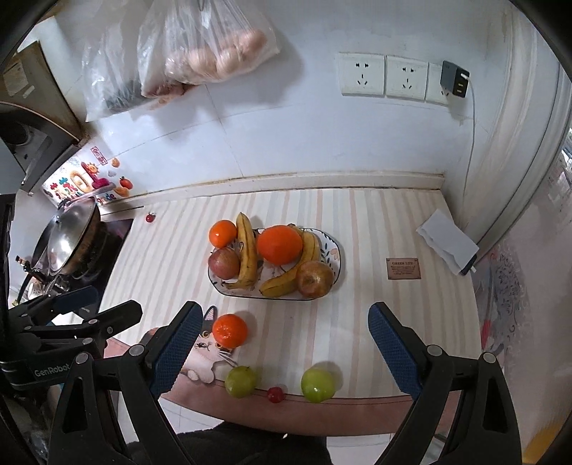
lens-to-loose orange distance:
35 centimeters
the small brown card/the point at (323,376) farther from lens:
the small brown card
range the point at (381,380) to the small red fruit near (275,394):
18 centimeters
real distance the point at (148,249) to the folded white cloth near (447,241):
78 centimeters
